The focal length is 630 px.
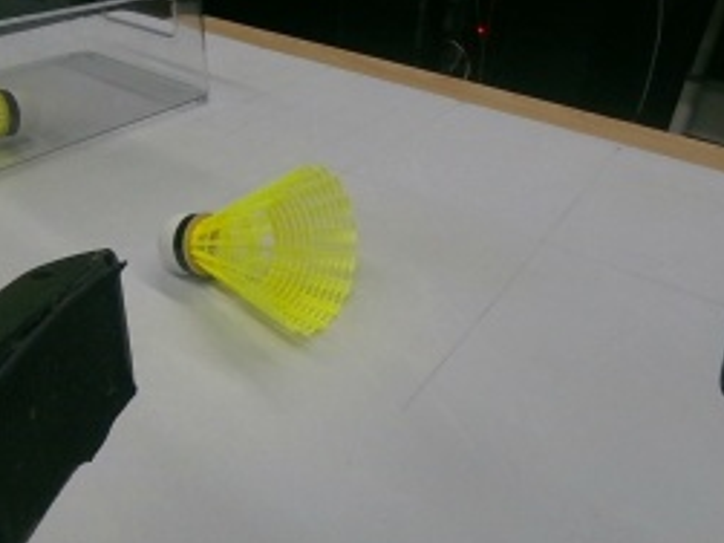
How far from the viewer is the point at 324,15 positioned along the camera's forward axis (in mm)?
1338

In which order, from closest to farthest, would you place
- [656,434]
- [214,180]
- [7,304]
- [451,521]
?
1. [7,304]
2. [451,521]
3. [656,434]
4. [214,180]

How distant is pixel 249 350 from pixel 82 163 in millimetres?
186

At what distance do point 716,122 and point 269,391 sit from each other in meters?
1.400

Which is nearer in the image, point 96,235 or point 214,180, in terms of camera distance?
point 96,235

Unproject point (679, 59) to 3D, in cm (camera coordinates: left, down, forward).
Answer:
(-66.6, -44.6, 128.7)

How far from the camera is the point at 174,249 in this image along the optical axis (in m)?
0.256

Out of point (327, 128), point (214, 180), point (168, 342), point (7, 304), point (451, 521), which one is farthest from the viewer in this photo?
point (327, 128)

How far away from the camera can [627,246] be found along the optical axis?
1.018ft

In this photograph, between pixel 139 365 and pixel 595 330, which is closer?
pixel 139 365

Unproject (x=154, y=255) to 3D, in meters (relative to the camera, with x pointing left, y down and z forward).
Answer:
(0.094, -0.007, 0.285)

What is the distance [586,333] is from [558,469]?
0.072 m

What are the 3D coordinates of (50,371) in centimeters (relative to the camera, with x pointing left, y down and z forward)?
(3.5, 1.1, 7.0)

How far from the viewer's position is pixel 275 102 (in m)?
0.443

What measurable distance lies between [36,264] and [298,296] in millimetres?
119

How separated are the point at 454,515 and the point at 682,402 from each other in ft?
0.334

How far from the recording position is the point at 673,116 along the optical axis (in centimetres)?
135.0

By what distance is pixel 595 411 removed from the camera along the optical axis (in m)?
0.221

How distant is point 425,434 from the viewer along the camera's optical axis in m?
0.209

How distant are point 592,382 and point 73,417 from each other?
0.655ft

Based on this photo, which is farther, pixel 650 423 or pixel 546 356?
pixel 546 356

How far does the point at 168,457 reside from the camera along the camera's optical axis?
0.648 feet

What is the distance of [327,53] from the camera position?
0.540 meters
